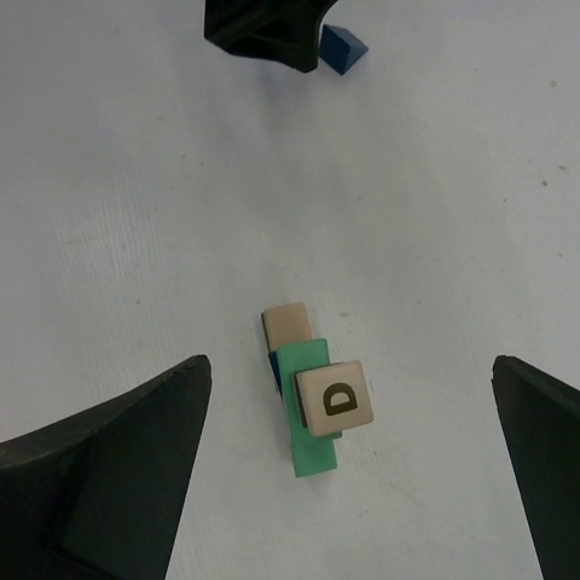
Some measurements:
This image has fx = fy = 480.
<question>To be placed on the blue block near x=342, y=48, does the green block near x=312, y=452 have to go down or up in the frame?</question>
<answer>up</answer>
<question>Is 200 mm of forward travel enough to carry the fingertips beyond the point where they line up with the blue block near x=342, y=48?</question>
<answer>no</answer>
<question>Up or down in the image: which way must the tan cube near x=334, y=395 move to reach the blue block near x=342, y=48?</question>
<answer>up</answer>
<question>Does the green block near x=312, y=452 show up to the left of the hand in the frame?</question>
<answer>yes</answer>
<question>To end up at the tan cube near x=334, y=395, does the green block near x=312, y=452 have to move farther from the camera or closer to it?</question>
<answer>closer</answer>
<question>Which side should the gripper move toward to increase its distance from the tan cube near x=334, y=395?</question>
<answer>right</answer>
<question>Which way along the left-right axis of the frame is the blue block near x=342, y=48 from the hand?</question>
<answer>left</answer>
